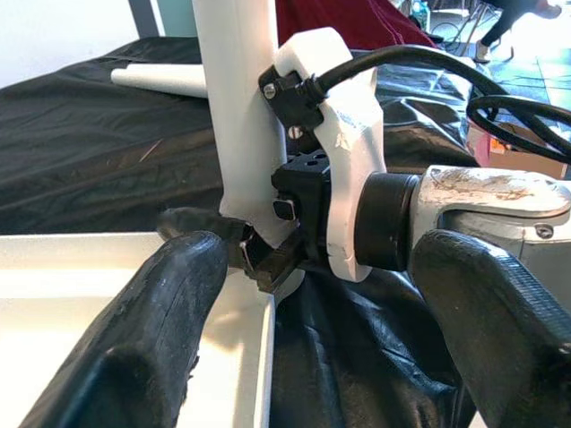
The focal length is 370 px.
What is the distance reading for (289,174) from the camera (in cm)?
17.4

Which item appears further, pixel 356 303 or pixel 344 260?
pixel 356 303

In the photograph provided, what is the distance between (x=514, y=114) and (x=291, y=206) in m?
0.10

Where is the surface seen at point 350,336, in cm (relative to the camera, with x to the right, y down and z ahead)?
(3.6, 6.9, 20.6)

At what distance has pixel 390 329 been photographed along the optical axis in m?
0.21

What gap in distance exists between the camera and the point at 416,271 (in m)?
0.10

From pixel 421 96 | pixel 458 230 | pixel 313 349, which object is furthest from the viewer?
pixel 421 96

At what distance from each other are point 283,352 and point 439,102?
1.126 ft

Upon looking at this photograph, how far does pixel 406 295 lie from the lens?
0.740 feet

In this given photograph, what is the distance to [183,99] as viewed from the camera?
48.3 cm

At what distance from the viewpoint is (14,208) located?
0.31m

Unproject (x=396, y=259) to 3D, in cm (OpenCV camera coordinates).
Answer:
(4.9, 2.0, 16.1)

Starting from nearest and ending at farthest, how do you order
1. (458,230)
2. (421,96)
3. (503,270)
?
1. (503,270)
2. (458,230)
3. (421,96)

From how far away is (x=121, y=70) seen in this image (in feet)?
1.73

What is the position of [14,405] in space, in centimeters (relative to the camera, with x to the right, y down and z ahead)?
(-13.0, 9.2, 17.6)

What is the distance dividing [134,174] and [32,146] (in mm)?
155

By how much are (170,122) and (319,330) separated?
31.9cm

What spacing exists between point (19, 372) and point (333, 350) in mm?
164

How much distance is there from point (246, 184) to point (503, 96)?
0.398 ft

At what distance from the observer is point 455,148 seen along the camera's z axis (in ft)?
1.08

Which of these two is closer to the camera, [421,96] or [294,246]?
[294,246]

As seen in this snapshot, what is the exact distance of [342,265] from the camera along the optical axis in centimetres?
17.0

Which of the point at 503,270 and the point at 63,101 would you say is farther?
the point at 63,101
